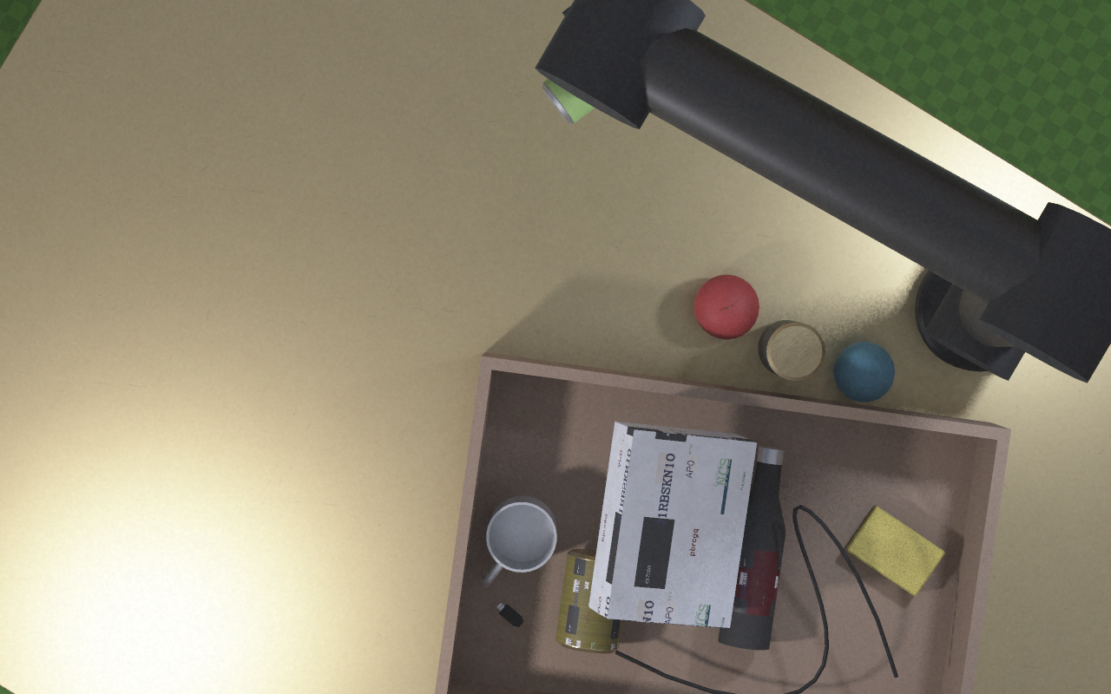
Input: In this image, is the ball at 864,371 over 2 m away from the camera? Answer yes or no.
Output: Yes
Input: Find the depth of the plug at 510,615. Measure in m. No need to be exact.
Output: I'd estimate 2.8 m.
Input: How far does the can at 792,350 lie from the point of view of this shot? Measure in m. No need to be exact.
Output: Roughly 2.6 m.
Input: Work out how far pixel 851,362 is from the camera's viewpoint. Measure in m. No need to be exact.
Output: The camera is 2.7 m from pixel 851,362.
